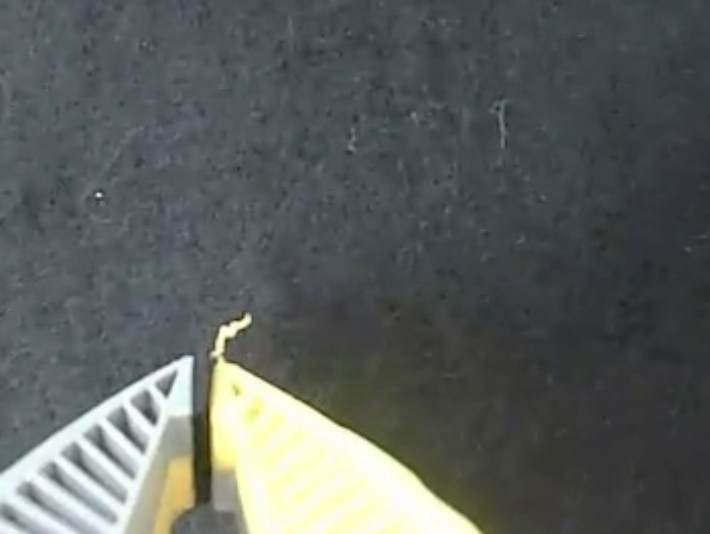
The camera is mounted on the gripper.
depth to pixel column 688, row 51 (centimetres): 14.5
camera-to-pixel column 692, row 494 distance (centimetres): 13.9
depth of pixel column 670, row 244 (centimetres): 14.3
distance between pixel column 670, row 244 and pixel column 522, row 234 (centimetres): 2.1
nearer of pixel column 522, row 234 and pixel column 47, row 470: pixel column 47, row 470
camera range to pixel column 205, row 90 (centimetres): 15.4
